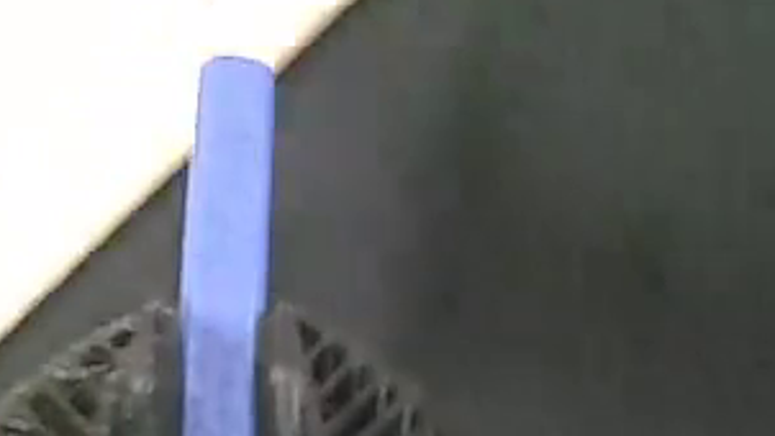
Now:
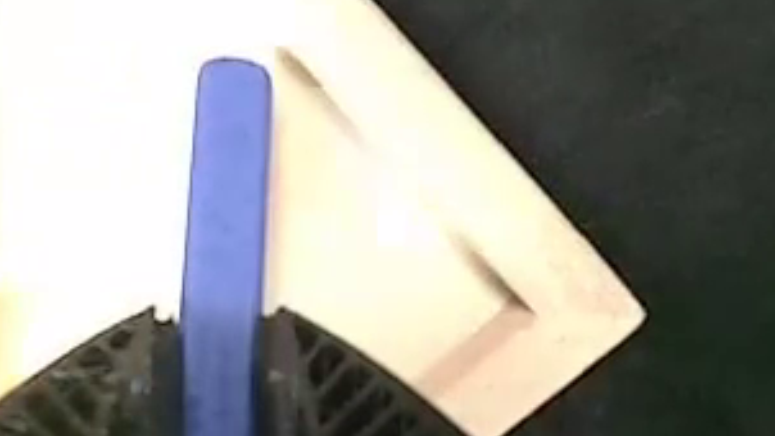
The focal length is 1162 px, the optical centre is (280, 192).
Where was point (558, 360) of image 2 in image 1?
out of view
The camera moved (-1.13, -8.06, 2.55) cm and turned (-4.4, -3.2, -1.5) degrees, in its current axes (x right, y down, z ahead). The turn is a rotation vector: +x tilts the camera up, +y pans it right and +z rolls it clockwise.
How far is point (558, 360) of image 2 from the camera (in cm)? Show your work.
In image 1: out of view, so can't triangulate
Estimated depth ≈ 15.7 cm
